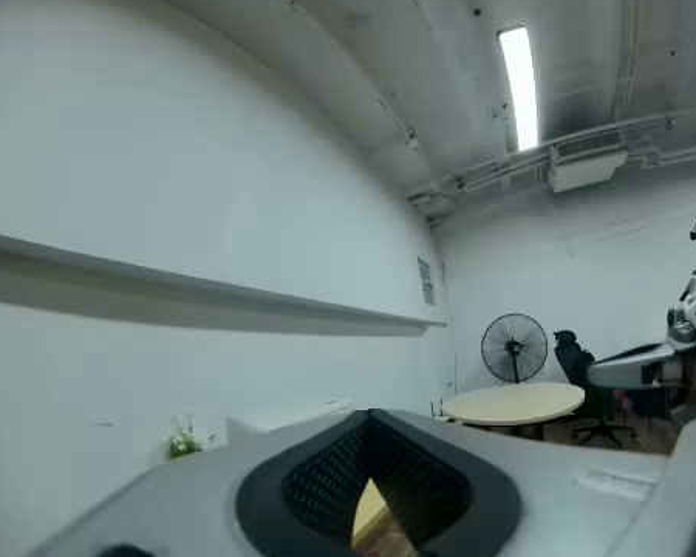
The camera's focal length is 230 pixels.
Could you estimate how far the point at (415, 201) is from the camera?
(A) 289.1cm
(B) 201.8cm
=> (A) 289.1cm
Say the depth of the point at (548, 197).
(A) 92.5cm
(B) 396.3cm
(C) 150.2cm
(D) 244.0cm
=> (D) 244.0cm
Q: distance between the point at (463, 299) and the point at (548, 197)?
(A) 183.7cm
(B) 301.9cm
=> (A) 183.7cm
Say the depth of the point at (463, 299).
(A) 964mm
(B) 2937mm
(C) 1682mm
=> (B) 2937mm
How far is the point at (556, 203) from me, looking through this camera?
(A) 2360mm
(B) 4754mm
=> (A) 2360mm
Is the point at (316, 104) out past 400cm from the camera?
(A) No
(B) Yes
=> (A) No
